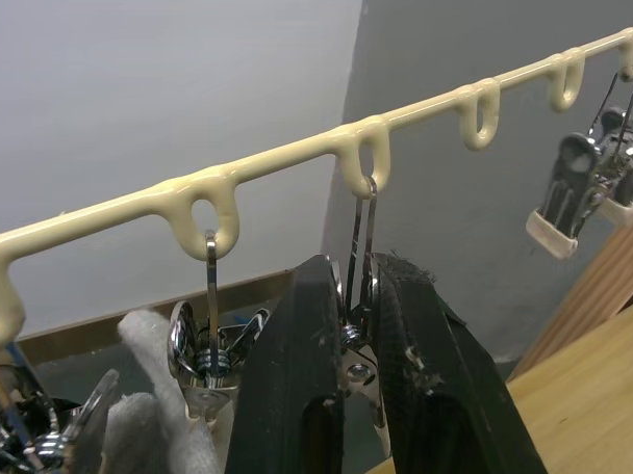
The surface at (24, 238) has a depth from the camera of 0.080 meters.
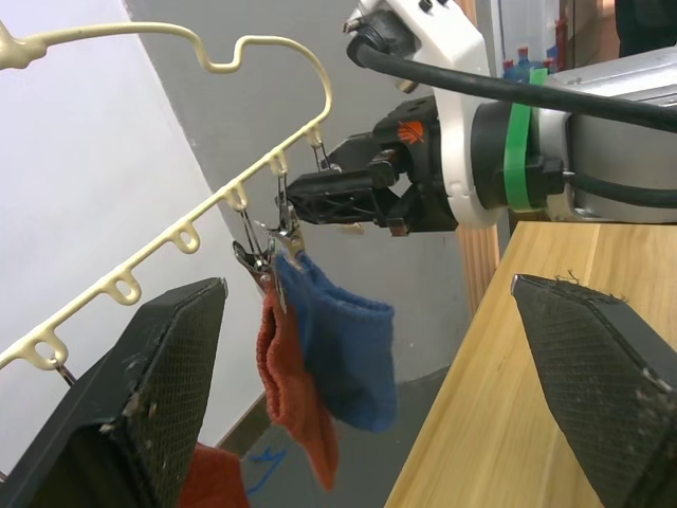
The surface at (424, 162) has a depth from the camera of 0.192 meters.
